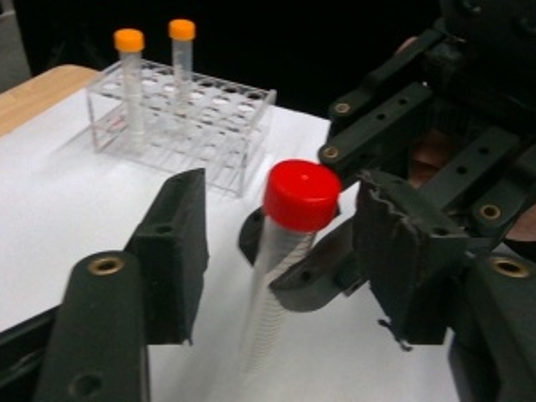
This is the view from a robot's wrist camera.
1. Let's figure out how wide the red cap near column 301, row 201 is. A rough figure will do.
Approximately 2 cm.
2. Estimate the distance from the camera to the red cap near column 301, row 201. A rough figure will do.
Around 10 cm.
